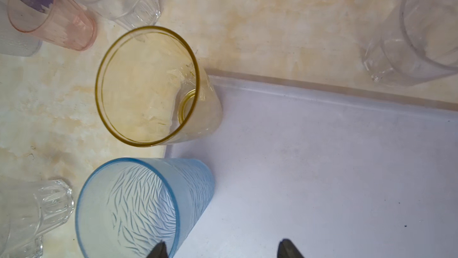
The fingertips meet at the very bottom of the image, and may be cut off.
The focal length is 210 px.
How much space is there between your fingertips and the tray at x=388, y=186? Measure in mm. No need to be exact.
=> About 237 millimetres.
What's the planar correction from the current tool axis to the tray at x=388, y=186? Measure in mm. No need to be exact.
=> Right by 189 millimetres / down by 73 millimetres.
